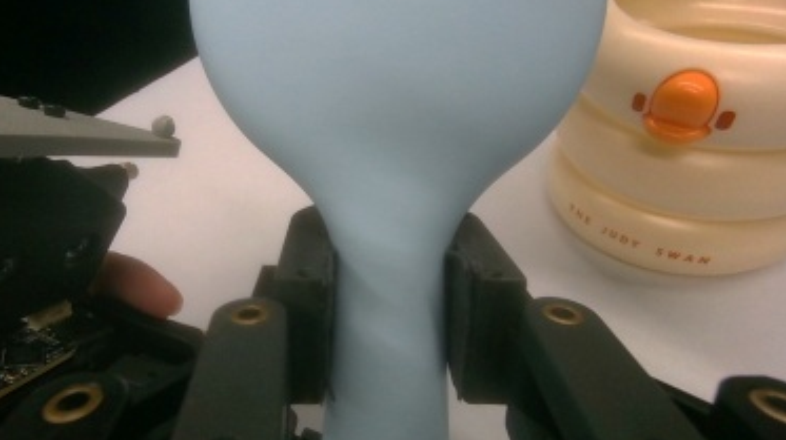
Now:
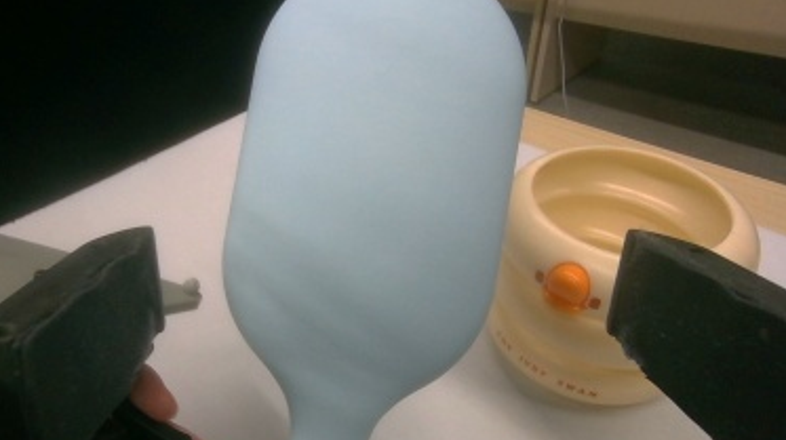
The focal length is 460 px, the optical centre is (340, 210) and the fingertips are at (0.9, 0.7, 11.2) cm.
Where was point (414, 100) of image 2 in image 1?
out of view
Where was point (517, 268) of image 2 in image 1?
[598, 108]
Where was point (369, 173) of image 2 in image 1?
out of view
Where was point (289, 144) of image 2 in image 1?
out of view
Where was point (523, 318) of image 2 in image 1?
[606, 177]
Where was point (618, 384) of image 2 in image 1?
[742, 241]
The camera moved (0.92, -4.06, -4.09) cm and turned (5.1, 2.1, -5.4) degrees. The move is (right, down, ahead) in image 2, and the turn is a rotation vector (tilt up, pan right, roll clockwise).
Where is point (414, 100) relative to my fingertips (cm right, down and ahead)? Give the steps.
Same point in image 1: out of view, so can't triangulate
Depth ≈ 10.2 cm
Right of the camera = (x − centre x) × depth ÷ focal length = (414 − 340) × 10.2 ÷ 460 = 1.6 cm
Down from the camera = (y − centre y) × depth ÷ focal length = (100 − 210) × 10.2 ÷ 460 = -2.4 cm
From the fingertips = (right, down, depth) − fingertips = (1.6, -2.4, 10.2) − (0.9, 0.7, 11.2) = (0.7, -3.1, -1.0) cm
Between the fingers? no
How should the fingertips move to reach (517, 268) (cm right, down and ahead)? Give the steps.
Same point in image 1: (598, 108)
Lens distortion: small
Corrected for the turn = (598, 108) rotated by (-5.1, -2.1, 5.4) degrees = (579, 175)
Disparity in y = 175 − 268 = -93 px
Pixels from centre = 175 − 210 = -35 px
Depth = (focal length × move down − pixels from centre × move ahead) ÷ disparity = (460 × (-4.06) − (-35) × (-4.09)) ÷ (-93) = (-1867.6 − 143.15) ÷ (-93) = -2010.75 ÷ (-93) = 21.6 cm
Right of the camera = (x − centre x) × depth ÷ focal length = (517 − 340) × 21.6 ÷ 460 = 8.3 cm
Down from the camera = (y − centre y) × depth ÷ focal length = (268 − 210) × 21.6 ÷ 460 = 2.7 cm
From the fingertips = (right, down, depth) − fingertips = (8.3, 2.7, 21.6) − (0.9, 0.7, 11.2) = (7.4, 2.0, 10.4) cm
Between the fingers? no
